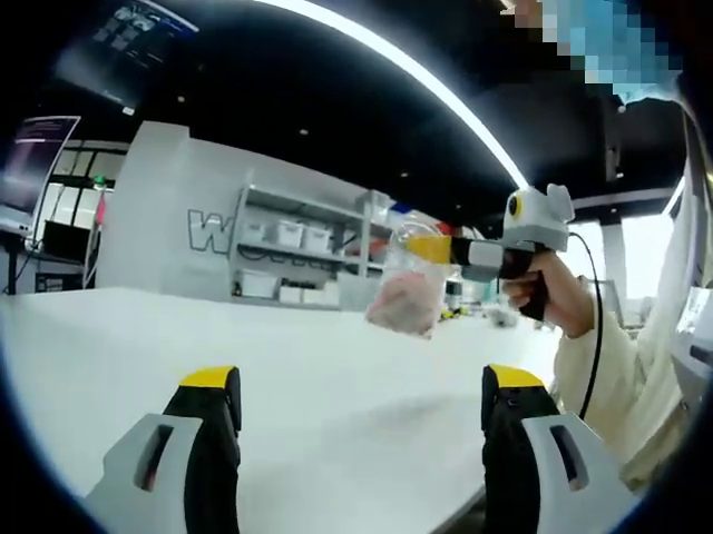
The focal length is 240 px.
Question: What's the z-distance of the white table at (335, 391) from the camera, in cm?
Answer: 24.1cm

Question: The spot at pixel (442, 329) and the resealable bag at (401, 298): which of them is farther from the lens?
Answer: the spot at pixel (442, 329)

Question: Quick check: how far is the white table at (335, 391) from the resealable bag at (401, 298), in cm?
Answer: 12.8cm

Question: please estimate depth for the spot at pixel (186, 254)
Give it in cm.
Answer: 216.4cm

Question: Depth estimate for the spot at pixel (318, 305), please. Give it in cm.
Answer: 253.9cm

